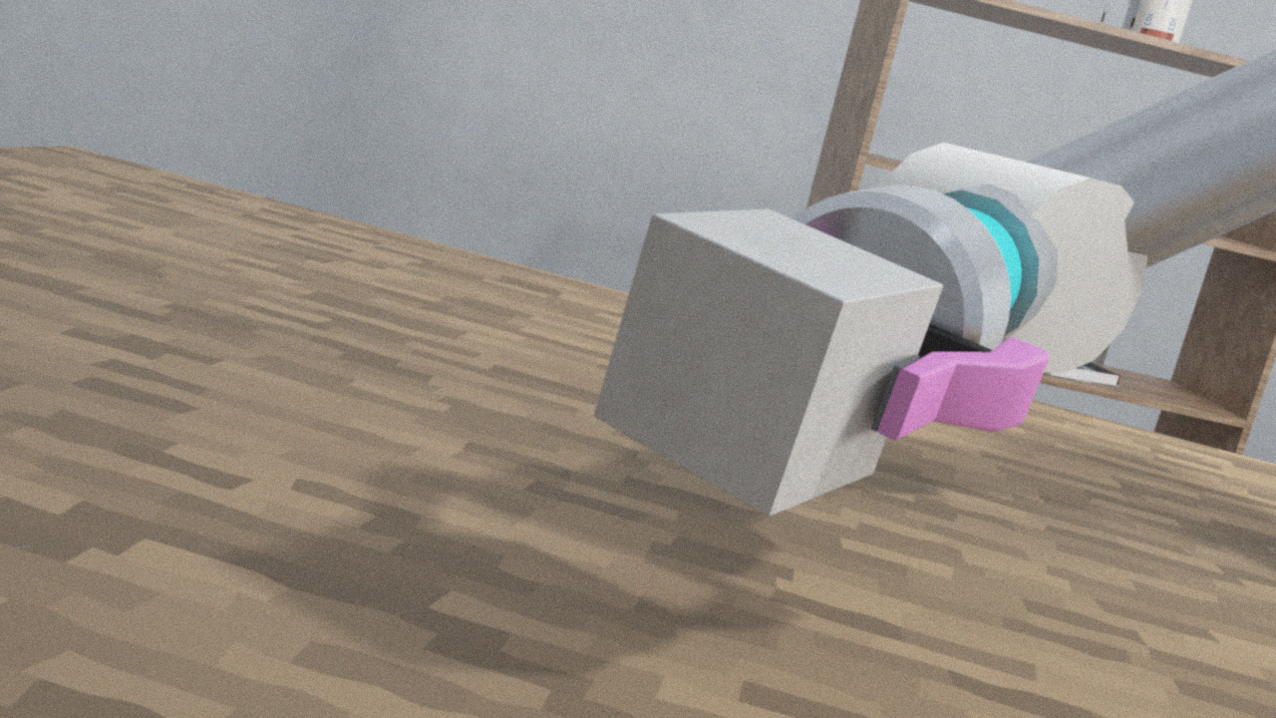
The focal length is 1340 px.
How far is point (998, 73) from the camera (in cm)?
391.1
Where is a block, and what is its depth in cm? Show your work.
Position in the image: (761, 352)
Opposite edges: (625, 309), (879, 404)
Span in pixels = √((879 − 625)² + (404 − 309)²) = 271 px
Actual span ≈ 7.1 cm
Distance = focal length × actual span / span in pixels = 1340 × 7.1 / 271 = 35.1 cm
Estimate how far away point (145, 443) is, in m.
0.418
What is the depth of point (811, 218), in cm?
42.4
